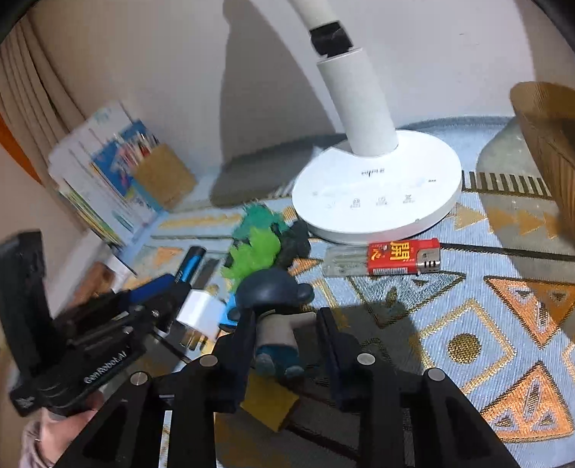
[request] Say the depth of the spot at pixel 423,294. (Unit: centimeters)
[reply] around 11.7 cm
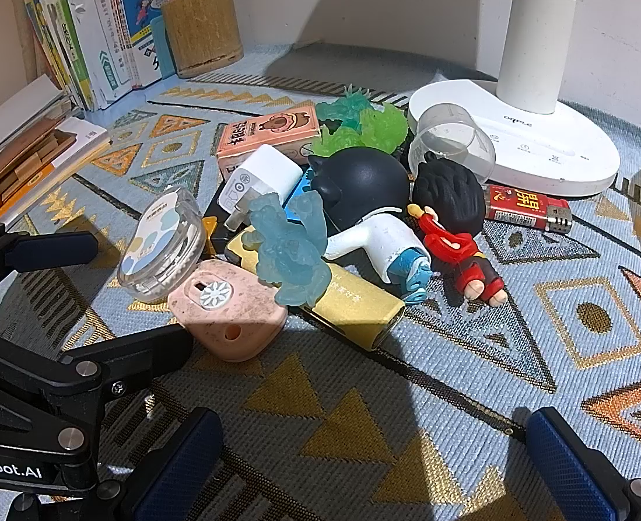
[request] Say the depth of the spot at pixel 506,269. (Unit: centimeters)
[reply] around 14.6 cm
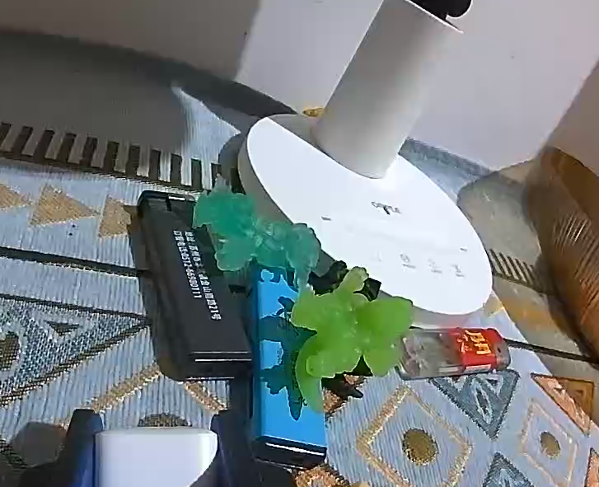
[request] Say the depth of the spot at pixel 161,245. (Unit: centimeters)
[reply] around 17.5 cm
